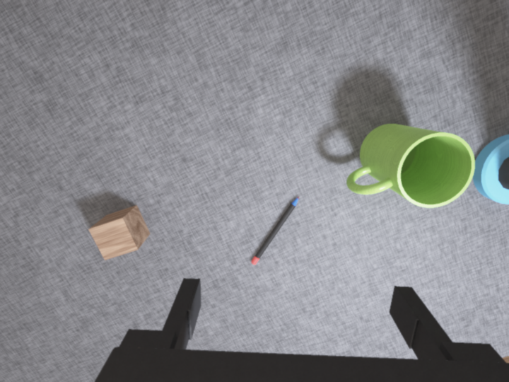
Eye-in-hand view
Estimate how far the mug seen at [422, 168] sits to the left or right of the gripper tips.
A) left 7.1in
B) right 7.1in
B
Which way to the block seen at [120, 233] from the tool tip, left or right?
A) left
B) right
A
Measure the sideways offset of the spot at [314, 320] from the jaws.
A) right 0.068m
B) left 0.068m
A
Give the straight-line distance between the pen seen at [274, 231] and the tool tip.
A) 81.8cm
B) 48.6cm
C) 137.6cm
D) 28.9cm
D
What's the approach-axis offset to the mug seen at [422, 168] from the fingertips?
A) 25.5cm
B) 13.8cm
A
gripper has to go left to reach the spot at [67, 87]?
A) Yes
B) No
A
